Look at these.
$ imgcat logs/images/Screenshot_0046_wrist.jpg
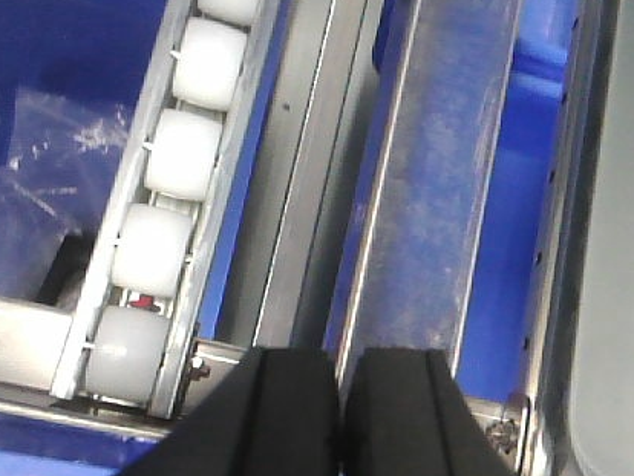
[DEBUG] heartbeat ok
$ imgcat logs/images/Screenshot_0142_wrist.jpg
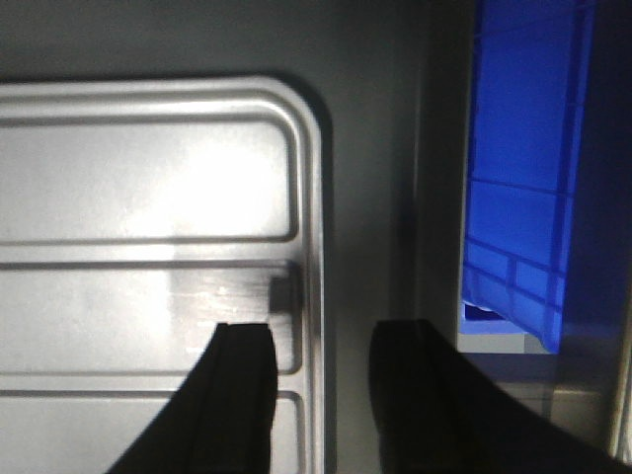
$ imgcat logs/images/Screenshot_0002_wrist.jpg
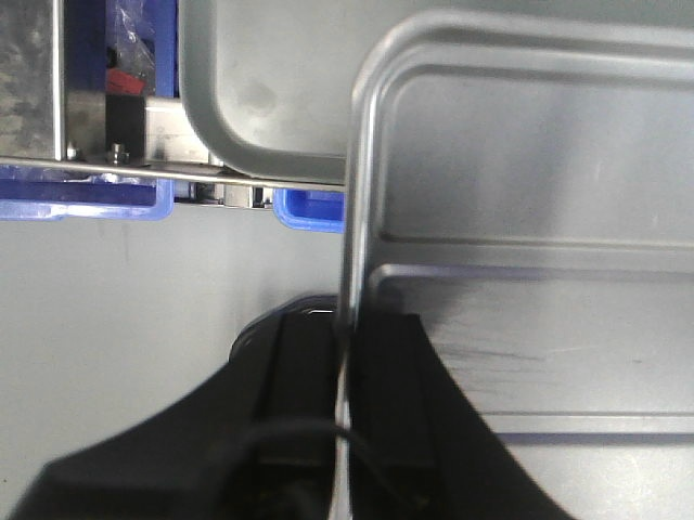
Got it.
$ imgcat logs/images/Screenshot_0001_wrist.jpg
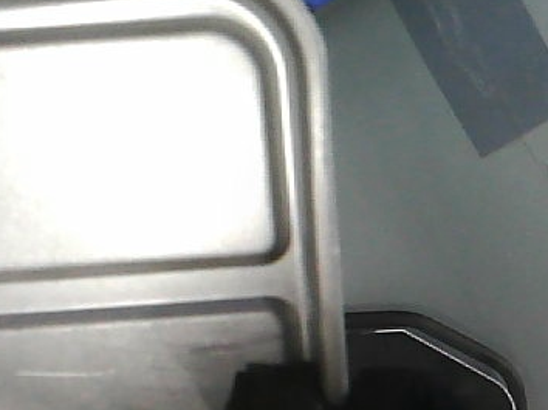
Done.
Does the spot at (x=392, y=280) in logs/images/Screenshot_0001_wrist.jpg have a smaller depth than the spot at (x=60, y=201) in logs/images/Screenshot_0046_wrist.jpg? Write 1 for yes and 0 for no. 0
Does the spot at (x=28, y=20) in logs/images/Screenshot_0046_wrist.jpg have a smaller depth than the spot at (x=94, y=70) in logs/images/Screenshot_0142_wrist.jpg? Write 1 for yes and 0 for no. 0
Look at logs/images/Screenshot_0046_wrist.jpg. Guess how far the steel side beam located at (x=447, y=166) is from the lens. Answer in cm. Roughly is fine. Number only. 27
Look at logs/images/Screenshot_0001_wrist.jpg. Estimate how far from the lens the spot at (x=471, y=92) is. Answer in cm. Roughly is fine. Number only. 104
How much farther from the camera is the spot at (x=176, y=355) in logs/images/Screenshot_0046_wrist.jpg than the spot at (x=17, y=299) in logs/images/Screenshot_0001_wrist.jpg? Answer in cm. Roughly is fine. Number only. 13
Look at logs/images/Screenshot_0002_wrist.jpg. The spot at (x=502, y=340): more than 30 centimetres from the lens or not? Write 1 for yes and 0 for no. 0
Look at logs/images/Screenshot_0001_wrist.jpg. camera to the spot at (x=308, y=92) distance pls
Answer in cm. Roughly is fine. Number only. 11
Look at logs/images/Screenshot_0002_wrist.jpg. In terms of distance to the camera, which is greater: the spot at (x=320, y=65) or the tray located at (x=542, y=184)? spot at (x=320, y=65)
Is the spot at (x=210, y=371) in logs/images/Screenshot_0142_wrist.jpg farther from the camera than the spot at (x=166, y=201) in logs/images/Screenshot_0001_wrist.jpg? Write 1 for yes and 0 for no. 0
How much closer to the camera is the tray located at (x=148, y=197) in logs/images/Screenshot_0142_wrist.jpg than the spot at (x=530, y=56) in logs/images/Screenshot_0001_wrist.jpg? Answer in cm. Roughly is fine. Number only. 92
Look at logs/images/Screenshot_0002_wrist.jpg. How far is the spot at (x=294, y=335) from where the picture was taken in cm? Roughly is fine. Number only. 10
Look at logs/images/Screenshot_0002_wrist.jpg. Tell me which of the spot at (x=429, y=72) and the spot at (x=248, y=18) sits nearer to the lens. spot at (x=429, y=72)
